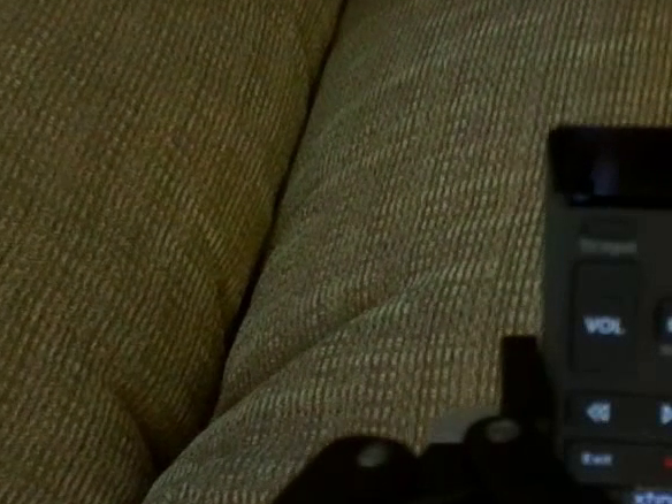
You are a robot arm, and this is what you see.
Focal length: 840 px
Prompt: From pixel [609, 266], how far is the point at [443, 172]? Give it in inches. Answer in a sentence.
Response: A string stretched from pixel [609, 266] to the point at [443, 172] would measure 8.9 inches.

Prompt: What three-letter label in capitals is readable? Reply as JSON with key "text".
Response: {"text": "VOL"}

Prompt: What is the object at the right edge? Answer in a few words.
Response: a black remote control

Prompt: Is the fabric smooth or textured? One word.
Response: Textured

